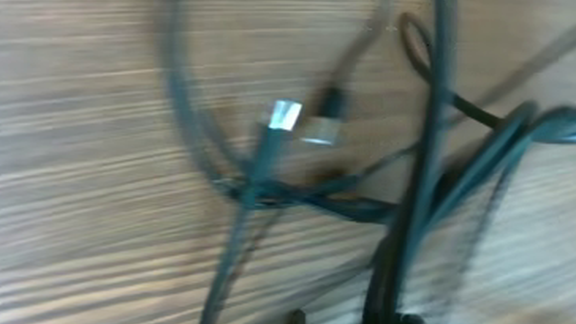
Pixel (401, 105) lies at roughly 0.278 metres from the camera.
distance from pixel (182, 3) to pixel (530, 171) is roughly 0.241 metres
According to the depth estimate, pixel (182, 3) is 0.227 metres from the camera.
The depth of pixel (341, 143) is 0.265 metres.
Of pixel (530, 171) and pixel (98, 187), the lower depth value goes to pixel (98, 187).
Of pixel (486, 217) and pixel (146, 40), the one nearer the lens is pixel (146, 40).
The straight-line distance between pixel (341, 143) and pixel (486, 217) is 0.118 metres.
